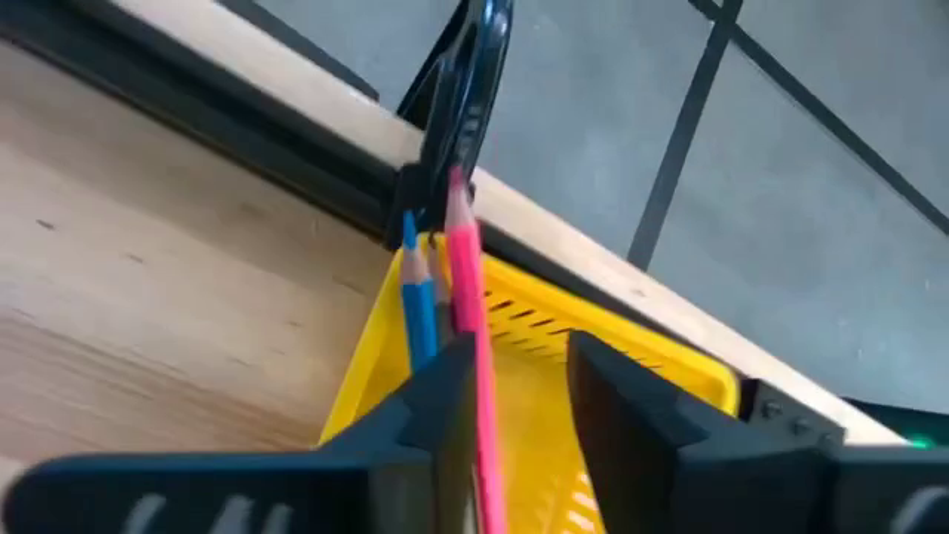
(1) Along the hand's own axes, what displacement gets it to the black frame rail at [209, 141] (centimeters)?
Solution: You'd move 9.6 centimeters left, 4.0 centimeters up and 5.8 centimeters forward.
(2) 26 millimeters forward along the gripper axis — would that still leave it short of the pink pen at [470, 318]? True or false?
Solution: false
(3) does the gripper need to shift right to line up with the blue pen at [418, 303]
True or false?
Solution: false
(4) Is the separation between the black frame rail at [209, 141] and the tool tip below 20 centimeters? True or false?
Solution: true
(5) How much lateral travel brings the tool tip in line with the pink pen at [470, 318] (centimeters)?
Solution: Something like 1.3 centimeters left.
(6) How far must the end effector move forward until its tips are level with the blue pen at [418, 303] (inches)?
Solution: That'd be 0.4 inches.
